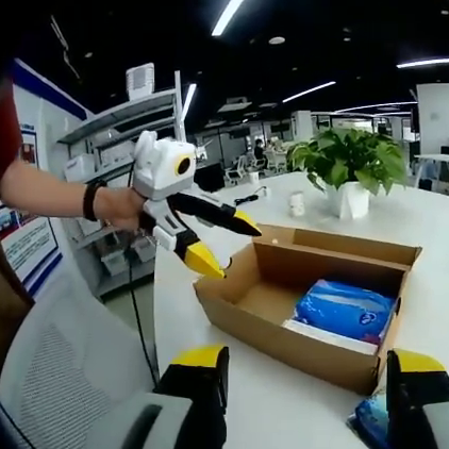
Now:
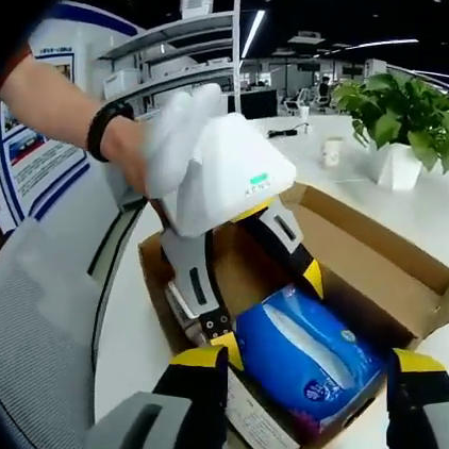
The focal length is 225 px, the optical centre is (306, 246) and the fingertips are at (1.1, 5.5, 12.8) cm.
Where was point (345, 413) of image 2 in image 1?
[387, 325]
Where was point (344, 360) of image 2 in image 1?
[372, 299]
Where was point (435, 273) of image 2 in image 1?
[405, 253]
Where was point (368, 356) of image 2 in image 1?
[385, 296]
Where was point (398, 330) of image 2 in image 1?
[394, 273]
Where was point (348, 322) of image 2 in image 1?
[363, 286]
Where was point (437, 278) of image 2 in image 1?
[407, 255]
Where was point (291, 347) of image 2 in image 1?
[338, 305]
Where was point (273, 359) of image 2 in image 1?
[331, 317]
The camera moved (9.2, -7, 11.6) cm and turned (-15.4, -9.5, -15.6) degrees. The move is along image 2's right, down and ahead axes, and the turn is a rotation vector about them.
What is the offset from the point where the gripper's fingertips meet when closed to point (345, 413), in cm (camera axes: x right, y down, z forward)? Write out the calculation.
In image 1: (387, 325)
Lens distortion: too large to triangulate
Estimated depth ≈ 13.7 cm
Right of the camera ≈ 3.0 cm
Down from the camera ≈ 12.9 cm
From the fingertips = (right, down, depth) - fingertips = (3.0, 12.9, 13.7) - (1.1, 5.5, 12.8) = (1.9, 7.4, 0.9) cm
Between the fingers? no
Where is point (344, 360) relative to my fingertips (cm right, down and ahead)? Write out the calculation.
In image 1: (372, 299)
Lens distortion: significant, but it mostly cancels in the depth
Without the rotation = (372, 299) rotated by (15.4, 9.5, 15.6) degrees = (402, 261)
Parallax in y = 261 - 360 = -99 px
Pixels from centre = 261 - 246 = 15 px
Depth = (focal length × move down - pixels from centre × move ahead) / parallax = (225 × (-7) - 15 × 11.6) / (-99) = (-1575 - 174) / (-99) = -1749 / (-99) = 17.7 cm
Right of the camera ≈ 3.3 cm
Down from the camera ≈ 9.9 cm
From the fingertips = (right, down, depth) - fingertips = (3.3, 9.9, 17.7) - (1.1, 5.5, 12.8) = (2.2, 4.4, 4.9) cm
Between the fingers? no
